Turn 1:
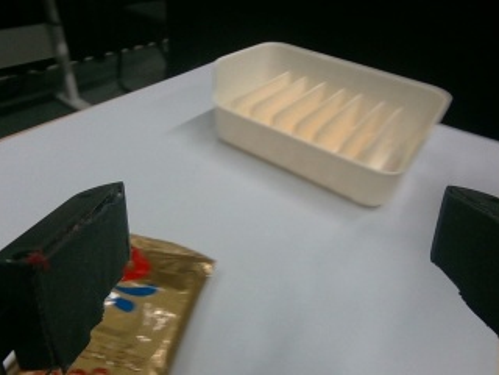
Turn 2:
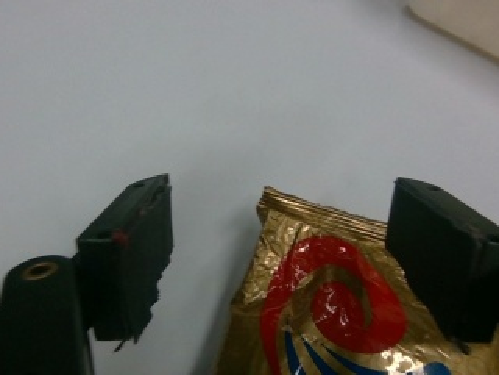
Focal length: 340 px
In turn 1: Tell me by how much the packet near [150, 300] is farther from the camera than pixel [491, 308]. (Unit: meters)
0.150 metres

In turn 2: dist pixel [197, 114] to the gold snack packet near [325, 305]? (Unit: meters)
0.109 metres

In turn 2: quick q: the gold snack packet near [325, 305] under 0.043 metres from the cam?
no

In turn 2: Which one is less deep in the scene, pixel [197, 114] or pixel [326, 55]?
pixel [197, 114]

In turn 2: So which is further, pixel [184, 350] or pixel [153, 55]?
pixel [153, 55]

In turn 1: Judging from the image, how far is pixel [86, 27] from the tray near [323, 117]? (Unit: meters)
2.358 metres

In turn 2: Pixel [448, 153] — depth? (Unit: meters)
0.171 metres

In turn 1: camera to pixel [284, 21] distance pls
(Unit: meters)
1.094 metres

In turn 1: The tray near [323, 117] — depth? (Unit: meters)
0.378 metres

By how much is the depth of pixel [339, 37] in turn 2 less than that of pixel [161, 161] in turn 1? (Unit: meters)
0.160 metres

